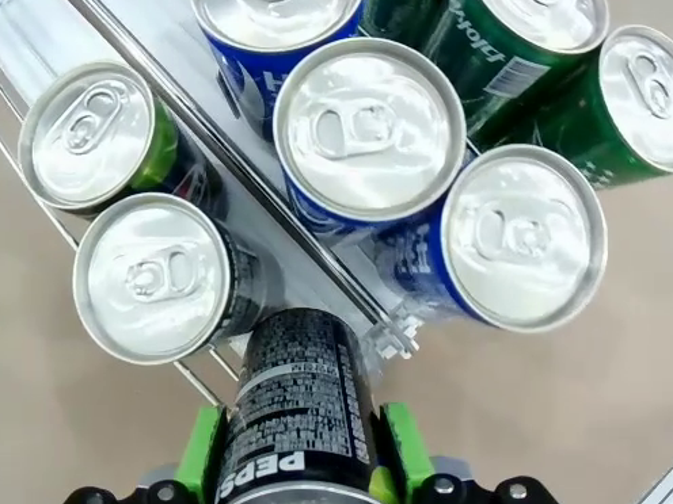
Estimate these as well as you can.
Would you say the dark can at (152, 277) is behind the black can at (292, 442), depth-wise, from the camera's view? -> yes
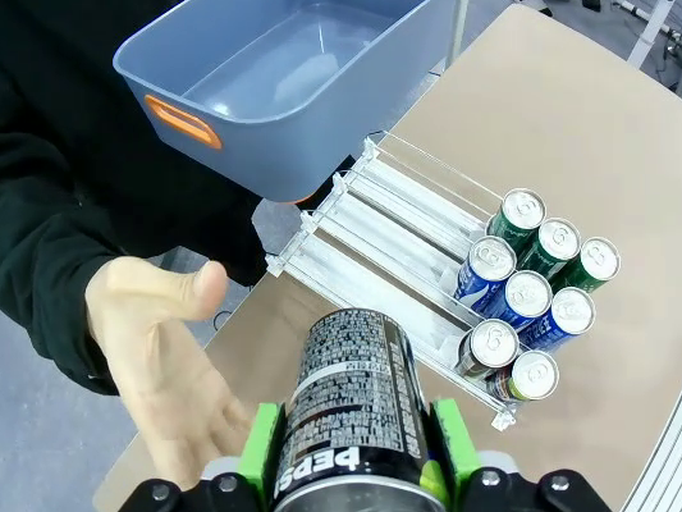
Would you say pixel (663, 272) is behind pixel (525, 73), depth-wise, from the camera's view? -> no
